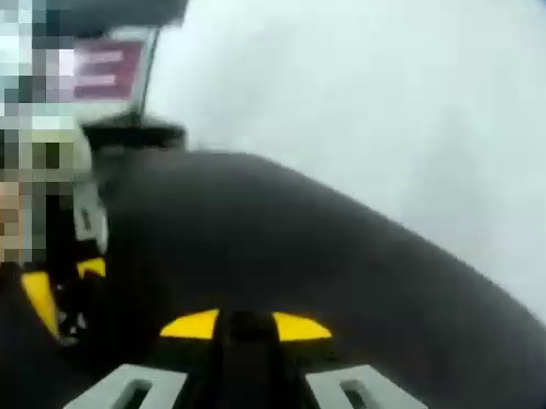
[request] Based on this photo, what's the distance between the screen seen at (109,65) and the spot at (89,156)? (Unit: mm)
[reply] Just about 607 mm.
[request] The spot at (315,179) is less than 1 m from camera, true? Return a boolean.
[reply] true
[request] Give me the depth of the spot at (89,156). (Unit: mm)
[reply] 147 mm, roughly.
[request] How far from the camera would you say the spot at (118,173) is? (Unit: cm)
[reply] I'd estimate 38.4 cm.
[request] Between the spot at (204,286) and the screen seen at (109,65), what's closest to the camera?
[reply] The spot at (204,286) is closest.
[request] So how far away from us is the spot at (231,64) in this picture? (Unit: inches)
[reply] The camera is 35.2 in from the spot at (231,64).
